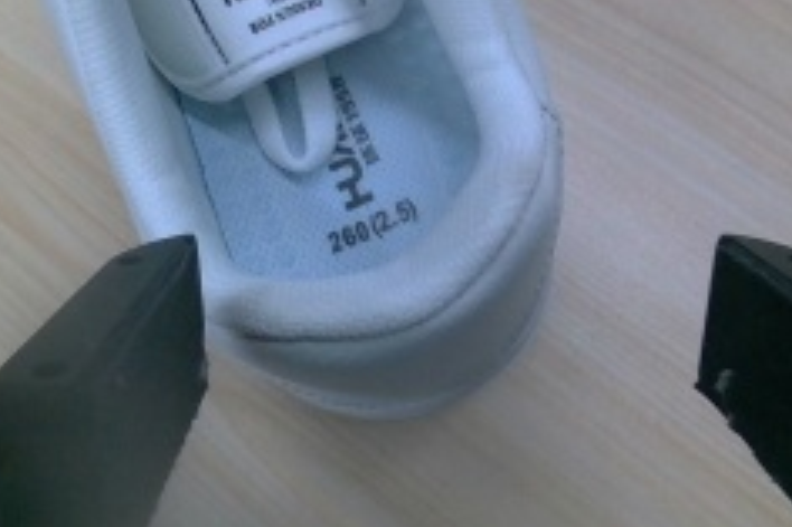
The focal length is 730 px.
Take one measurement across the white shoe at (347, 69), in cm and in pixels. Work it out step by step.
Physical size ~ 7.8 cm
Edge pixels: (111, 167), (515, 1)
Size in pixels = sqrt((515 - 111)**2 + (167 - 1)**2) = 437 px
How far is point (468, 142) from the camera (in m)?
0.165
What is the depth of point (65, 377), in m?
0.066
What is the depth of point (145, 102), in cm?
12.9
